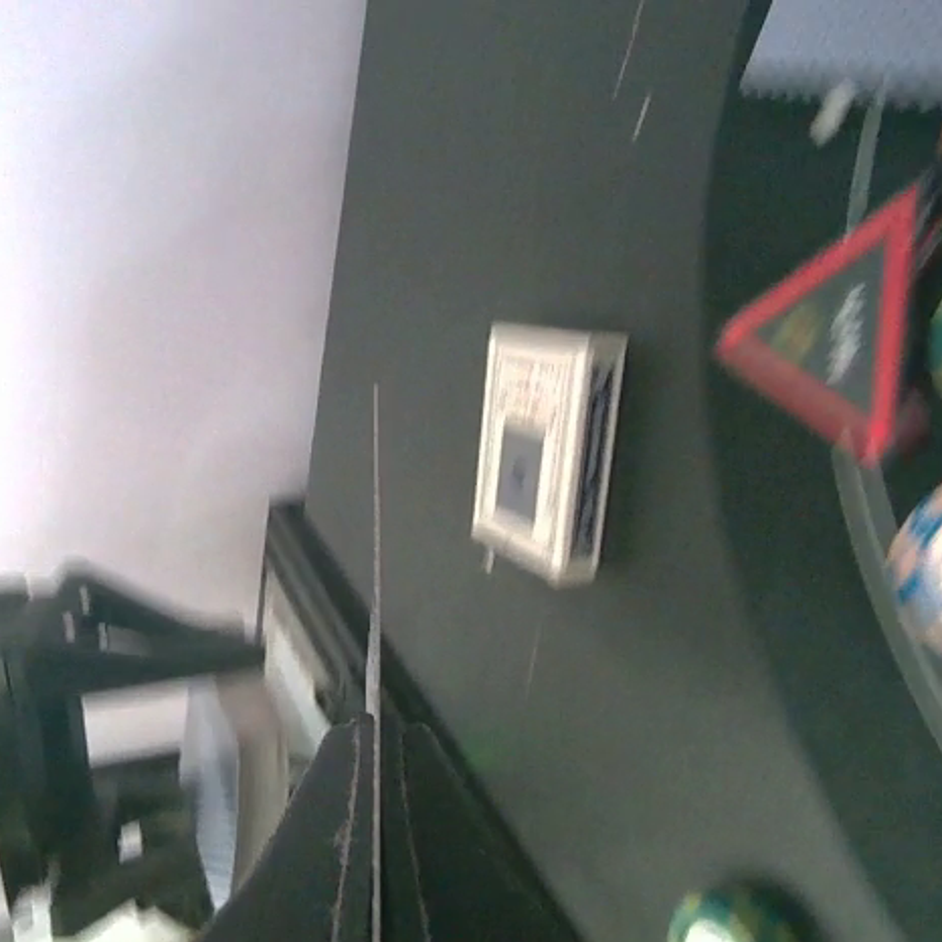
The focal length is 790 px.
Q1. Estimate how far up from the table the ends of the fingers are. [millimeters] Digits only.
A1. 167

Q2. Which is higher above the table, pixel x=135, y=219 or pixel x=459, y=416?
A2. pixel x=135, y=219

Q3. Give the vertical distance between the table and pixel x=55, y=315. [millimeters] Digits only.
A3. 181

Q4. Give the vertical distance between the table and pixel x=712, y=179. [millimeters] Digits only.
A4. 0

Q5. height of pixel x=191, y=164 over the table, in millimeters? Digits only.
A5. 90

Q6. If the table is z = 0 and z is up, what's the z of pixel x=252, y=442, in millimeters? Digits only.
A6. 27

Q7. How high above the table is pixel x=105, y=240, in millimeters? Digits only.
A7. 147

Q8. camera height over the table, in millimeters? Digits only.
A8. 204

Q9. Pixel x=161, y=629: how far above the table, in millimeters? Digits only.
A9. 164

